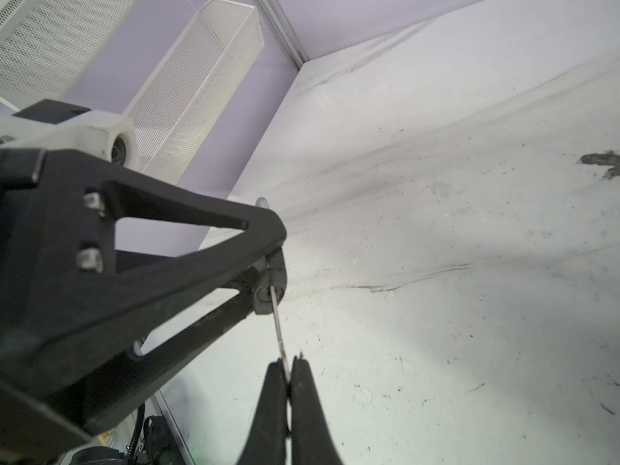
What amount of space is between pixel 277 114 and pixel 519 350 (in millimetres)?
568

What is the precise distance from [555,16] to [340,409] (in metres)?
0.48

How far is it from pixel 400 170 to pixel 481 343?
20.0 cm

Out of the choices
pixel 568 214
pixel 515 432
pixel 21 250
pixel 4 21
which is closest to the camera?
pixel 21 250

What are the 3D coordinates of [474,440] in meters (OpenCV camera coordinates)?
(0.118, 0.141, 0.206)

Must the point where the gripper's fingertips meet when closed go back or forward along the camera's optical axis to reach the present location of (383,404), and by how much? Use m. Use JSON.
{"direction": "forward", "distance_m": 0.148}

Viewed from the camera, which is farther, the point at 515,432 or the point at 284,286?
the point at 515,432

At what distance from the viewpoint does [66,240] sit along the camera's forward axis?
5.8 cm

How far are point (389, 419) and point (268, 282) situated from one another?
0.21 meters

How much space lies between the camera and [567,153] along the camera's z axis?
25.9cm

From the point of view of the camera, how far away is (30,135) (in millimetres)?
100

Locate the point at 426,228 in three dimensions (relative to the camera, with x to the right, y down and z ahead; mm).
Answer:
(124, -5, 296)

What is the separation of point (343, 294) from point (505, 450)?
166 millimetres

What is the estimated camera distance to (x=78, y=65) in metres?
0.33

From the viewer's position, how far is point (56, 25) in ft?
1.02

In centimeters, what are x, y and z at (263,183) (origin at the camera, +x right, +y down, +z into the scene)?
(-9.4, -9.2, 50.5)

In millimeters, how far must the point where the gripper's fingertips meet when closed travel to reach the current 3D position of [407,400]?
189

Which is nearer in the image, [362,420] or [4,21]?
[362,420]

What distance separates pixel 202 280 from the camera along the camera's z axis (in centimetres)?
7.3

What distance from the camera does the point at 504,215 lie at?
0.26 m

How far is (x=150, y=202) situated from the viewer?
8.7 centimetres

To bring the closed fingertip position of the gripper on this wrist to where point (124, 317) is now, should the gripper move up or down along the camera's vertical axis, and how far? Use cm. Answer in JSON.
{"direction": "up", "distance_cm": 3.0}

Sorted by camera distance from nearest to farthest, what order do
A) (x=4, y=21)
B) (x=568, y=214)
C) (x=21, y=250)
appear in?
(x=21, y=250), (x=568, y=214), (x=4, y=21)

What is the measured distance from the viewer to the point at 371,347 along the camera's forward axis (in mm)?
270

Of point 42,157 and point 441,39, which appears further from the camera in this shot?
point 441,39

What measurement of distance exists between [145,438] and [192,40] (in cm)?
60.8

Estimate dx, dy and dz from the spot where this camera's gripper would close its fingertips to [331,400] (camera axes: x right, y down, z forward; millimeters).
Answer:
(30, 107, 171)
